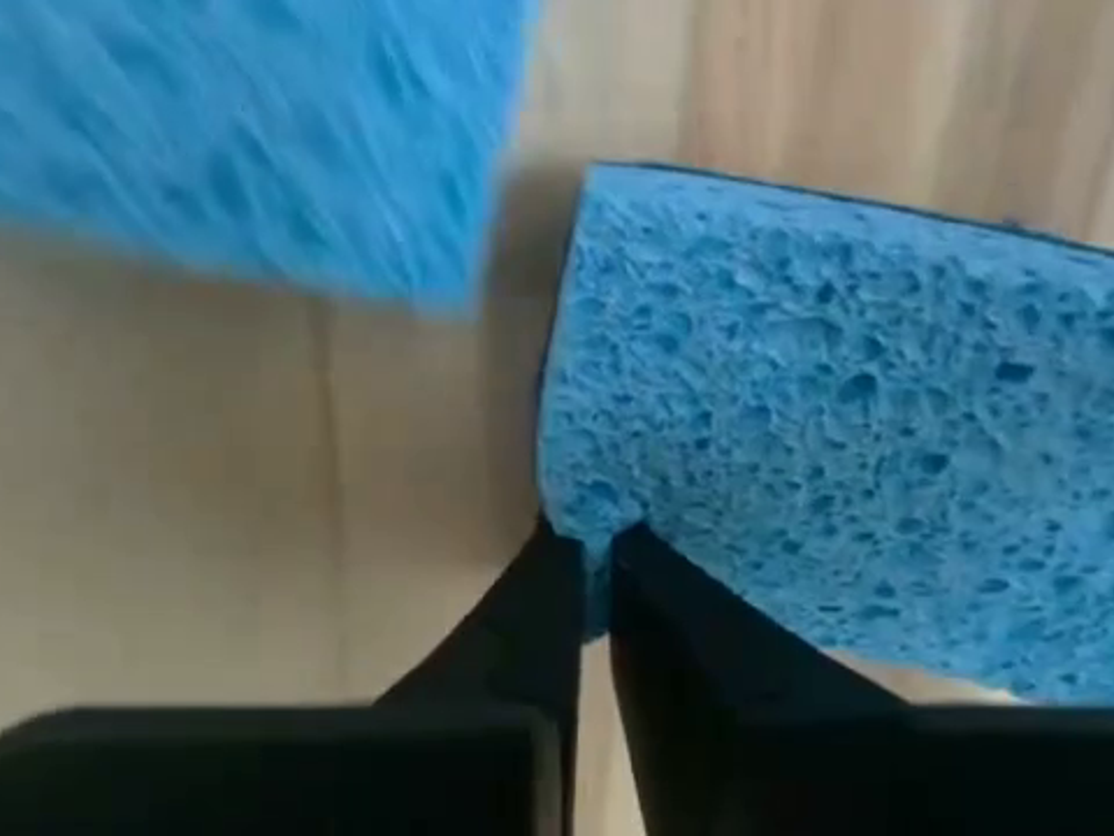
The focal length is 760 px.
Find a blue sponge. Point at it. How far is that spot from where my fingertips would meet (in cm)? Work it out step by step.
Where the fingertips would meet: at (595, 549), depth ≈ 10.9 cm
Blue sponge: at (915, 407), depth ≈ 9.2 cm
Ahead = object depth - fingertip depth = 9.2 - 10.9 = -1.7 cm
Right of the fingertips ≈ 3.8 cm
Down from the fingertips ≈ -2.0 cm
Straight-line distance = sqrt(ahead^2 + right^2 + down^2) = sqrt((-1.7)^2 + 3.8^2 + (-2.0)^2) = 4.6 cm
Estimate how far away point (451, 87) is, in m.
0.073
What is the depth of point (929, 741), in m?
0.035
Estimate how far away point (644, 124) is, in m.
0.085
